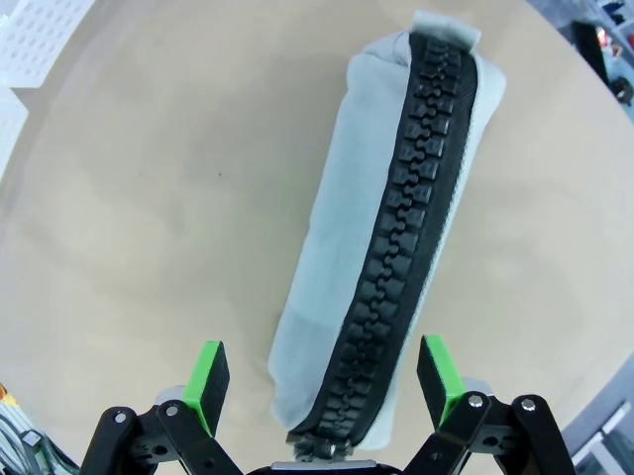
How far from the camera would you say the spot at pixel 522,415 is?
Answer: 9.1cm
The pouch at 332,248 — depth?
Answer: 19.7cm
Farther one, the spot at pixel 414,397 or the spot at pixel 41,385?
Answer: the spot at pixel 41,385
Straight-line distance, the pouch at 332,248 to the spot at pixel 522,415?
Answer: 13.1cm
